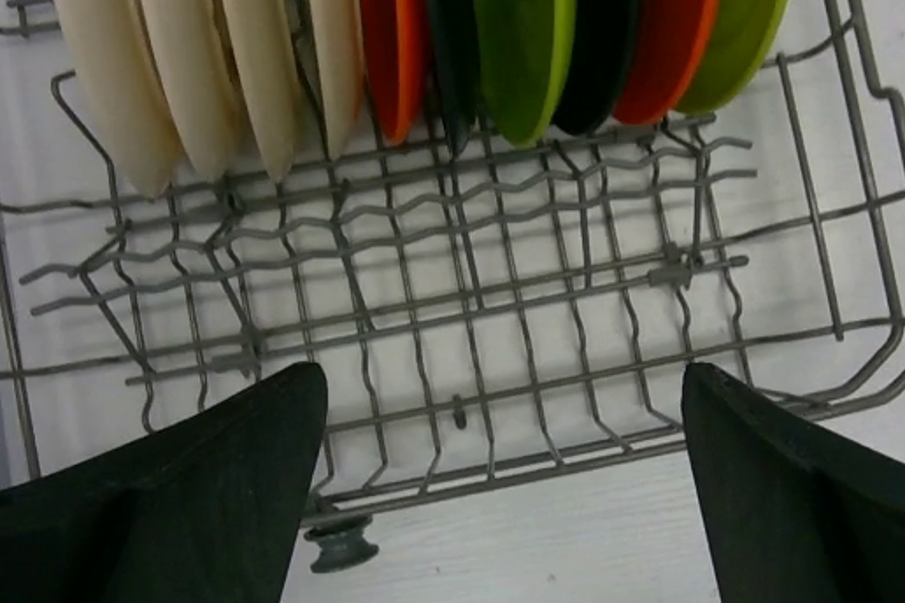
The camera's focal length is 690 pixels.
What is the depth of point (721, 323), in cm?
37.5
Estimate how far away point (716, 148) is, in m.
0.378
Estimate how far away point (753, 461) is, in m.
0.105
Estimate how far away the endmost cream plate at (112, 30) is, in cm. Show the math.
Real size ≈ 2.4 cm
Opposite edges: (68, 42), (139, 24)
Size in the image = sqrt((139 - 68)^2 + (42 - 24)^2) = 73 px
Depth = focal length * real size / size in the image = 690 * 2.4 / 73 = 22.7 cm
